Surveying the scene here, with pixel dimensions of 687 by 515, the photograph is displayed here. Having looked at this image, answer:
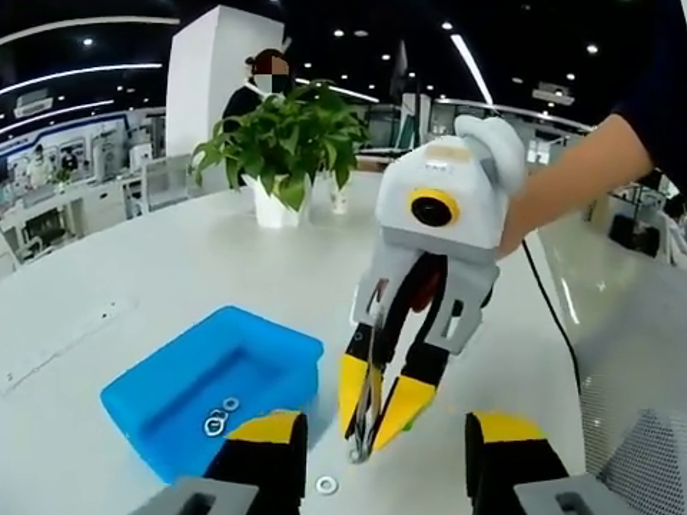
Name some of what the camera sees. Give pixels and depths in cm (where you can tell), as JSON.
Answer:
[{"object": "potted plant", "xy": [285, 149]}, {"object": "tweezers", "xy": [365, 414], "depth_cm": 15.0}]

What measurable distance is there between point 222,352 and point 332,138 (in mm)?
464

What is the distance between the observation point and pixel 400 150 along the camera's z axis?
1914 mm

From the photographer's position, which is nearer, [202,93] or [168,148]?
[202,93]

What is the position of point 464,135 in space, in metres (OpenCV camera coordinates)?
(0.070, -0.075, 0.161)

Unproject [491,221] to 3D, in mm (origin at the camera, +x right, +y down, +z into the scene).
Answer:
(80, -21, 149)

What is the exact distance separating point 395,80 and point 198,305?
1812mm

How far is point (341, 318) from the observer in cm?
36.8

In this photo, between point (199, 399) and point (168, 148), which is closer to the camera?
point (199, 399)

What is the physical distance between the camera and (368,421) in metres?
0.148

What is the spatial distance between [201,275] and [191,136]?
3092 millimetres

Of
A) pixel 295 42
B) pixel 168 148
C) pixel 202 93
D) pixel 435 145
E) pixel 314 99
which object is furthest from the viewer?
pixel 295 42

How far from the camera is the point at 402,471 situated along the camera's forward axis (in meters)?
0.176

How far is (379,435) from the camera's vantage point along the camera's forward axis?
0.460 feet

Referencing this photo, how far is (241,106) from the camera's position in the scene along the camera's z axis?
53.04 inches

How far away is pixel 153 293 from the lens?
0.408 metres

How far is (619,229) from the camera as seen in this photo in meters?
3.403

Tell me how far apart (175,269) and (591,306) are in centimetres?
286.0
